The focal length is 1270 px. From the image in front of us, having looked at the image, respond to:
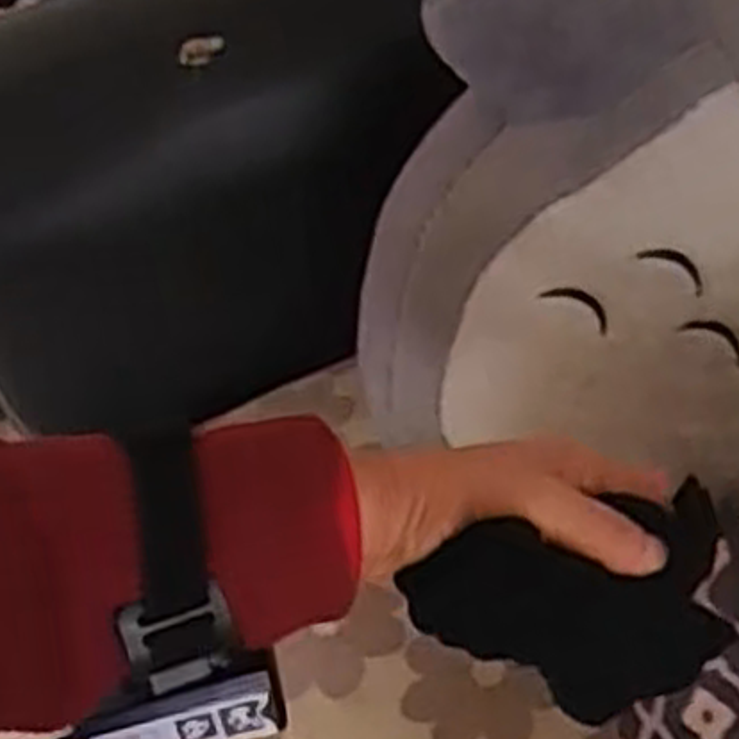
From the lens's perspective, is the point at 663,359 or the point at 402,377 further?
the point at 402,377

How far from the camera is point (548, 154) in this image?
0.714 metres

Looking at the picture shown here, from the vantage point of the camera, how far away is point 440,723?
2.918 ft

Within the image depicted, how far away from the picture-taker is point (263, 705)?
1.508 feet

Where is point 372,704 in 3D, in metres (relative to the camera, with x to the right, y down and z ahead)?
(0.003, 0.238, 0.915)

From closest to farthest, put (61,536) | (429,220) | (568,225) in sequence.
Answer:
(61,536)
(568,225)
(429,220)

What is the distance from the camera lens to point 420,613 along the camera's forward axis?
45.5cm

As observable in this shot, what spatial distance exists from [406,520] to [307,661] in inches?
20.81

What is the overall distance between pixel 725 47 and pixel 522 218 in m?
0.146

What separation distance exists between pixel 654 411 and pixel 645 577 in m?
0.298

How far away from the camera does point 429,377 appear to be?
79.5 centimetres

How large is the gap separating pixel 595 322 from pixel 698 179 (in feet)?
0.328

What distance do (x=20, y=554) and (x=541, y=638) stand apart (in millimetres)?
181

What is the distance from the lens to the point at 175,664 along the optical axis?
1.444 ft

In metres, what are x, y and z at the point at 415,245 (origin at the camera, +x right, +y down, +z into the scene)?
(0.029, -0.078, 0.800)

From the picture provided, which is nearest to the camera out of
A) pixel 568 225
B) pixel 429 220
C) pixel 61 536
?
pixel 61 536

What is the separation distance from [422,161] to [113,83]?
365 mm

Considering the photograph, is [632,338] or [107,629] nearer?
[107,629]

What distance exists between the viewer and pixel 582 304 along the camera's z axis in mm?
723

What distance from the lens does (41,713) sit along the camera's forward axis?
426mm

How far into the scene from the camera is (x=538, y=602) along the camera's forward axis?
1.467ft

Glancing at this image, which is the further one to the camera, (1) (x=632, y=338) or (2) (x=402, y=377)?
(2) (x=402, y=377)

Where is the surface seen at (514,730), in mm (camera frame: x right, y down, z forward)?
(100, 249, 873)
